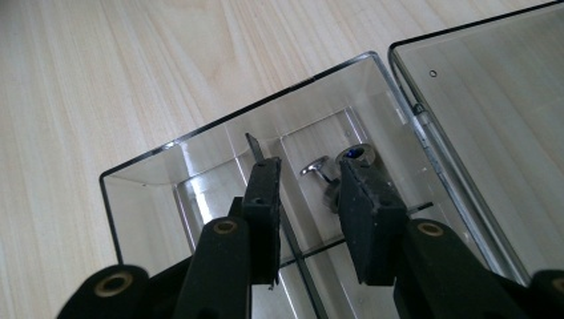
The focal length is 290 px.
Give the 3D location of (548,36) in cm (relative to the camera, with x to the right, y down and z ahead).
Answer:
(13.4, -6.2, 14.5)

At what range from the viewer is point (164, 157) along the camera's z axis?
0.409 feet

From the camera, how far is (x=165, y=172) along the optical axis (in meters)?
0.142

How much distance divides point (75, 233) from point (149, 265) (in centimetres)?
7.2

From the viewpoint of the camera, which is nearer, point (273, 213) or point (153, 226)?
point (273, 213)

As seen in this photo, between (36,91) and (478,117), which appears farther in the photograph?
(36,91)

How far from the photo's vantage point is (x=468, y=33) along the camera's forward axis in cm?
15.2

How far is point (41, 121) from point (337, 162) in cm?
18.9

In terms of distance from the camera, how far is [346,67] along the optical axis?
0.367ft

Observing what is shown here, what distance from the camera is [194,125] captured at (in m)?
0.168

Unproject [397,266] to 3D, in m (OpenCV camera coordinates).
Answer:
(0.028, 0.026, 0.071)

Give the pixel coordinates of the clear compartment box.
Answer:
[200, 153]

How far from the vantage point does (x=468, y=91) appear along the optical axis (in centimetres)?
14.6

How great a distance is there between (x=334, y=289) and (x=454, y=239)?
0.287 ft

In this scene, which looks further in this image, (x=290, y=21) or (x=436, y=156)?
(x=290, y=21)

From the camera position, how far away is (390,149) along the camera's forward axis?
5.72 inches

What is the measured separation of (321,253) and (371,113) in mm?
75

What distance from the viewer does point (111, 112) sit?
0.178 meters
